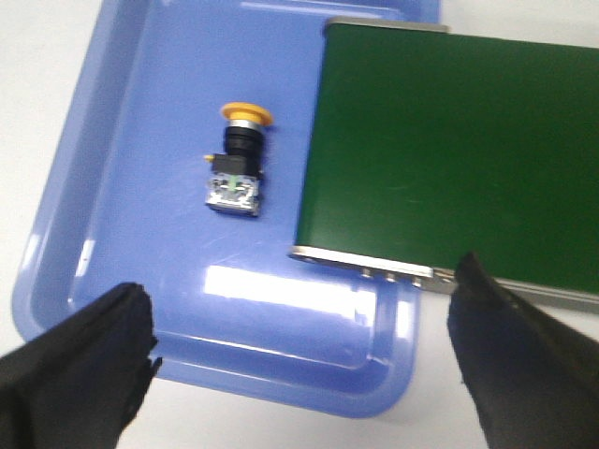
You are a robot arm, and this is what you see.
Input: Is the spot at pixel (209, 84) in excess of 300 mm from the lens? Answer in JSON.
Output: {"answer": true}
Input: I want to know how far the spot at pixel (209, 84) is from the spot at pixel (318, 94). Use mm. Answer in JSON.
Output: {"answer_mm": 116}
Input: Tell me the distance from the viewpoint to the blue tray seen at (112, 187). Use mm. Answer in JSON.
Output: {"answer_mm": 348}
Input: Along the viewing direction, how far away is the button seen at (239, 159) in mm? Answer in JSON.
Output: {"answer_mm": 316}
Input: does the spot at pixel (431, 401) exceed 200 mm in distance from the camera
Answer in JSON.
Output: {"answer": true}
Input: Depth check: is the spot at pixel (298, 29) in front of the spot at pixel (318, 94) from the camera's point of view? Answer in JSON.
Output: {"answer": false}
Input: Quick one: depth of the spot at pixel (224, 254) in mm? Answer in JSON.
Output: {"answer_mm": 328}
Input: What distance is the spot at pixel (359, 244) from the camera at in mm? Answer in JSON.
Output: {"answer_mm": 257}
